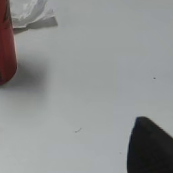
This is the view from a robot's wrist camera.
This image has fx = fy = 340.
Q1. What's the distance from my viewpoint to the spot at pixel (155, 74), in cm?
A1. 41.5

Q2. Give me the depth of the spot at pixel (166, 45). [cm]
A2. 44.5

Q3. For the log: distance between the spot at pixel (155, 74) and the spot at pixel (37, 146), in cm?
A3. 16.7

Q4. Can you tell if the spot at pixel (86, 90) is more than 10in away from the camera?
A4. yep

